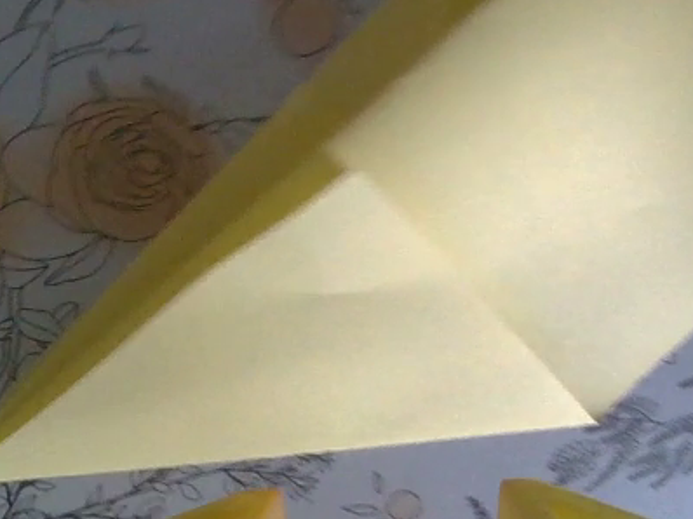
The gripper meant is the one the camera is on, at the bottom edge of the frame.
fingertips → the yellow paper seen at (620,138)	79 millimeters
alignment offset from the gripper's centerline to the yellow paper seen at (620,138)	right by 43 millimeters; up by 39 millimeters
